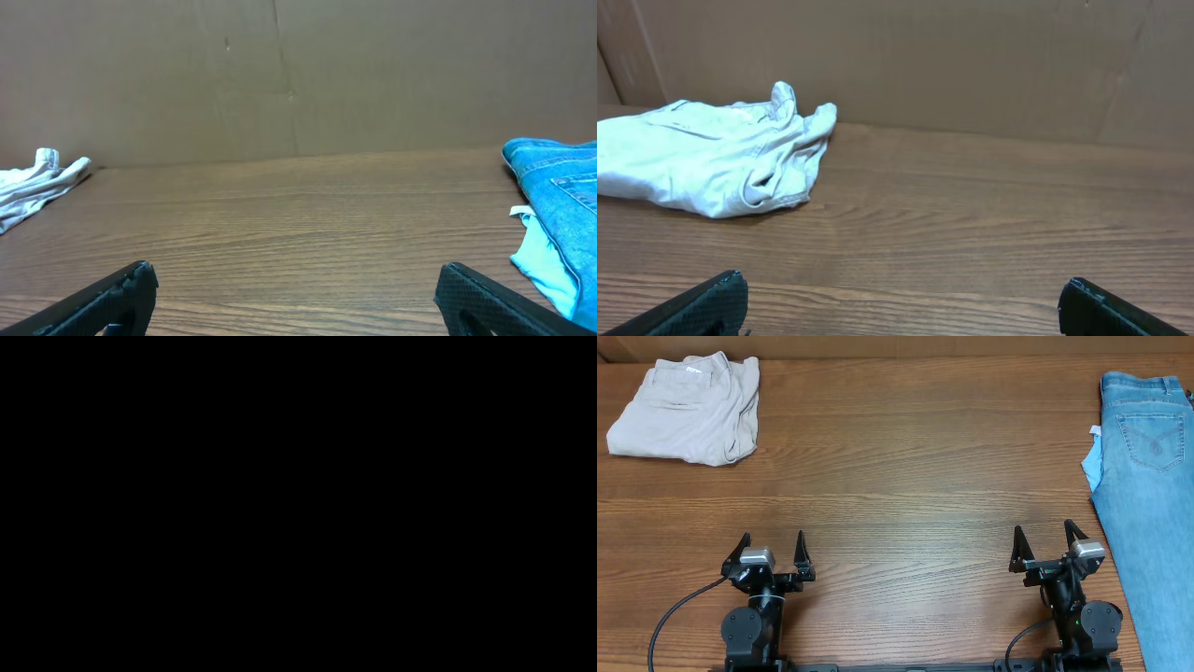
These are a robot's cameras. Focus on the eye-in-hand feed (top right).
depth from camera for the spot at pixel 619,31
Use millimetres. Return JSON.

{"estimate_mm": 569}

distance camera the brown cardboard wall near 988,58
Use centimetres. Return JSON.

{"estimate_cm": 55.3}

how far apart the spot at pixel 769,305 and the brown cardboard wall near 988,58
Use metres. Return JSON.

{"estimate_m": 0.483}

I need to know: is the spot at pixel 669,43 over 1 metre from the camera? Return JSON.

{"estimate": false}

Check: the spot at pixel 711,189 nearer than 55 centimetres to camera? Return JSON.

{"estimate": true}

